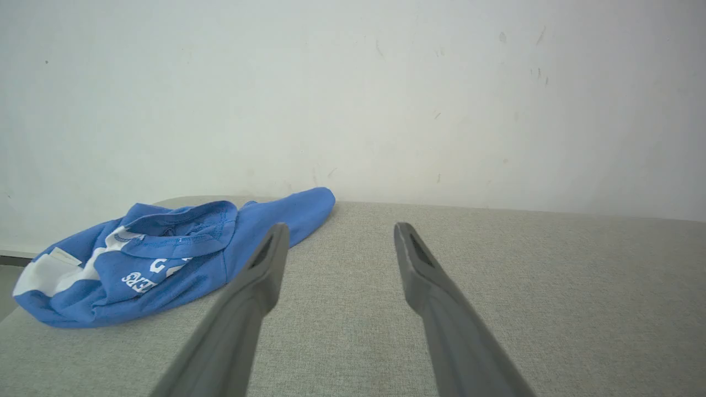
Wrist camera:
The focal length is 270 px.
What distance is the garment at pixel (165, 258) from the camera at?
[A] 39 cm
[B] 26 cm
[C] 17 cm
B
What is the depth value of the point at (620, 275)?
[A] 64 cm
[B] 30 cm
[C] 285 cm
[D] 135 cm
B
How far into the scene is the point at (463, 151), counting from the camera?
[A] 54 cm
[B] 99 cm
A
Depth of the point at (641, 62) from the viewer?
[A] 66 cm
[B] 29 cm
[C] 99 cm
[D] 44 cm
D
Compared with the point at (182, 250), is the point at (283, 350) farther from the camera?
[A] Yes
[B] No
B
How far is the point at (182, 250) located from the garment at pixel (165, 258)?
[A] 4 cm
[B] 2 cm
B
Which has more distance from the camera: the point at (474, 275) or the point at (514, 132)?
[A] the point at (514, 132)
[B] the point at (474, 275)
A
